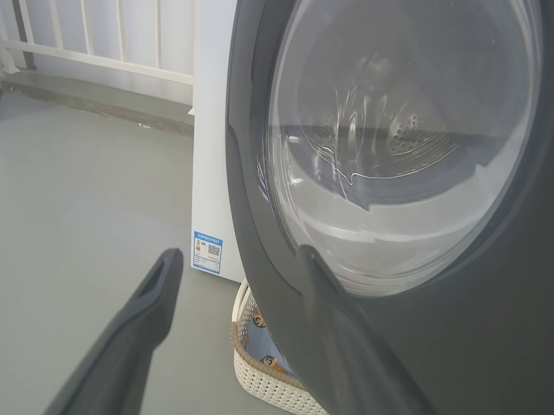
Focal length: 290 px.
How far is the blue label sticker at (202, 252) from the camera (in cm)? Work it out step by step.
Actual size ≈ 6.7 cm
Endpoints: (192, 251), (221, 254)
Size in pixels = sqrt((221 - 192)^2 + (254 - 251)^2) = 29 px
Depth = focal length * actual size / size in pixels = 290 * 6.7 / 29 = 67.0 cm
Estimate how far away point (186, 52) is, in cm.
111.3
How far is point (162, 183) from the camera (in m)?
0.935
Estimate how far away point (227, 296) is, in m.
0.638
